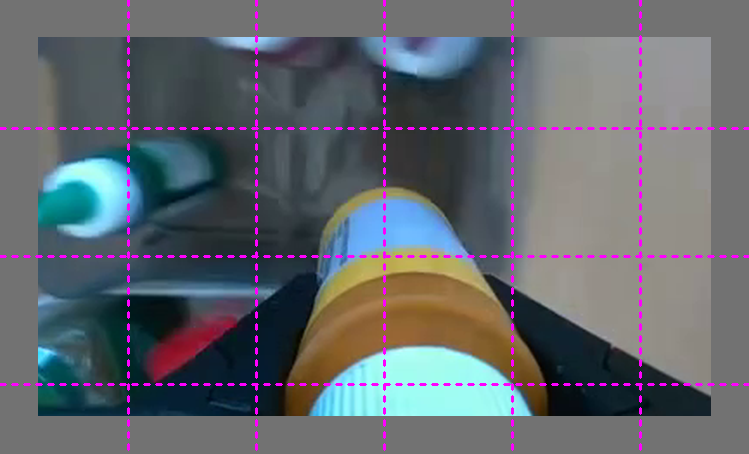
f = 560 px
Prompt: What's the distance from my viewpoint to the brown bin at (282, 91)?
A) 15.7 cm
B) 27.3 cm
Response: B) 27.3 cm

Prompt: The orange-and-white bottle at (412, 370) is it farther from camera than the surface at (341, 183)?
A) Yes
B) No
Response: B) No

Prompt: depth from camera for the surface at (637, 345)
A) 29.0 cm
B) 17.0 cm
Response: A) 29.0 cm

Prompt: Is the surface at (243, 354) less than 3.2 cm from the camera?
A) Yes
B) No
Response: B) No

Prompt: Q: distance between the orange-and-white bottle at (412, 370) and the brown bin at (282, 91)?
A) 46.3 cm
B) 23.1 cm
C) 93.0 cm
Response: B) 23.1 cm

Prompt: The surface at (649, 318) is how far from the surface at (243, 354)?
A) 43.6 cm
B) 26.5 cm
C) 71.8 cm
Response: B) 26.5 cm

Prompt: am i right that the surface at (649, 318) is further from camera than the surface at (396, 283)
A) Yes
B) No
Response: A) Yes

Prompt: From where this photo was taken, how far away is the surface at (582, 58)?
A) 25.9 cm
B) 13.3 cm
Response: A) 25.9 cm

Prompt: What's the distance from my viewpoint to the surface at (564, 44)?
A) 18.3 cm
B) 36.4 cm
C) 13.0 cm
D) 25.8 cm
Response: D) 25.8 cm

